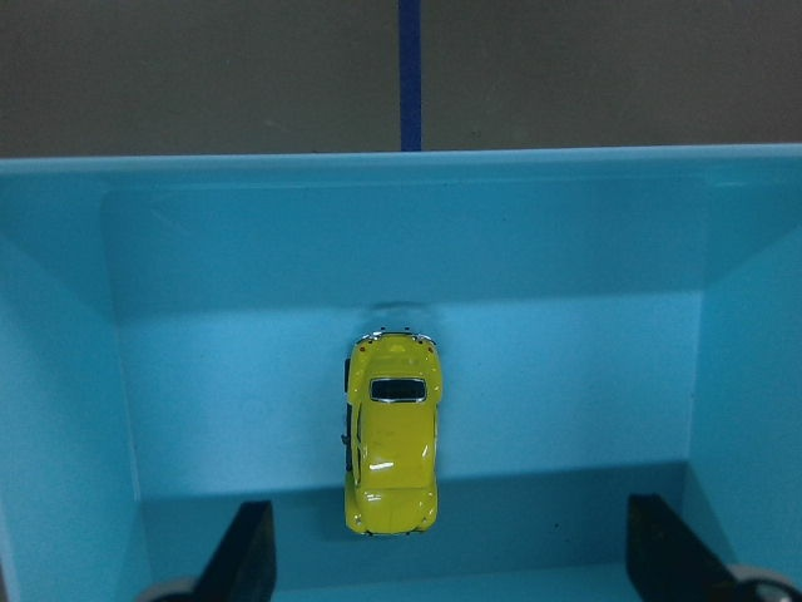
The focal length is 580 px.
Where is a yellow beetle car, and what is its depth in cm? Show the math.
Pixel: (394, 376)
Endpoints: (387, 533), (395, 332)
Apparent span = √((395 - 387)² + (533 - 332)²) = 201 px
True span ≈ 10.1 cm
Depth = focal length × true span / apparent span = 580 × 10.1 / 201 = 29.1 cm
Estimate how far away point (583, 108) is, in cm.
27.8
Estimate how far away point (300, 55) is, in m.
0.263
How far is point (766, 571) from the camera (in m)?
0.270
